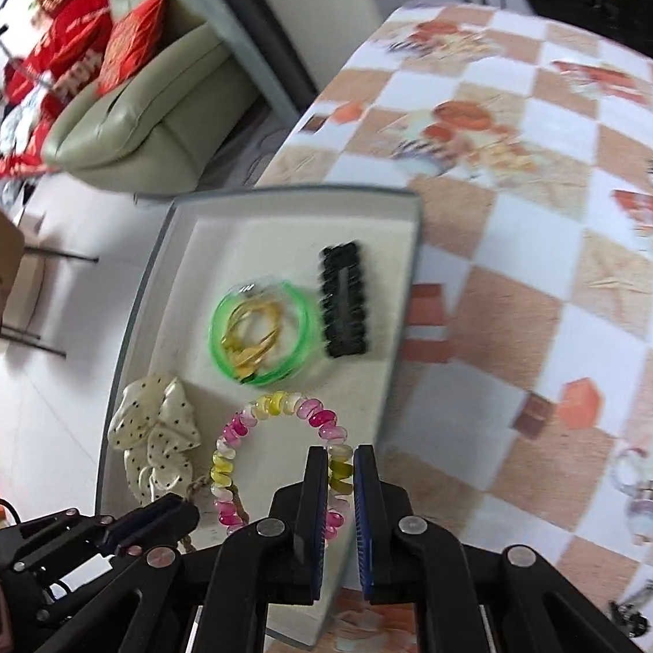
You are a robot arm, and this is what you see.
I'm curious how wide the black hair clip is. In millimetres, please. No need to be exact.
28 millimetres
